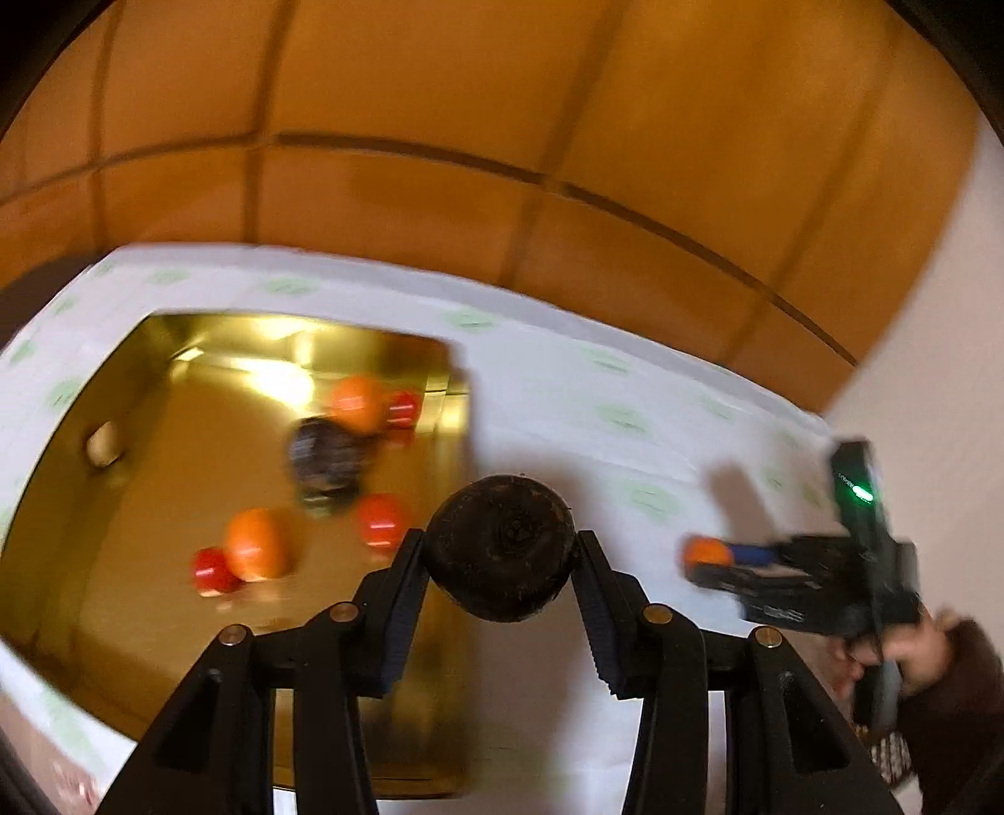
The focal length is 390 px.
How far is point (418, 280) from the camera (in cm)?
43.2
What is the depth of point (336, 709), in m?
0.049
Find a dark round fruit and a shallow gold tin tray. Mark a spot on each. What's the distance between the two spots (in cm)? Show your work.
Dark round fruit: pixel (500, 544), depth ≈ 10.4 cm
Shallow gold tin tray: pixel (204, 394), depth ≈ 23.5 cm
Gap across the image ≈ 23.8 cm
Depth gap = 23.5 - 10.4 = 13.1 cm
Distance = sqrt(gap across the image^2 + depth gap^2) = sqrt(23.8^2 + 13.1^2) = 27.2 cm
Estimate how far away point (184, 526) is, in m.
0.173
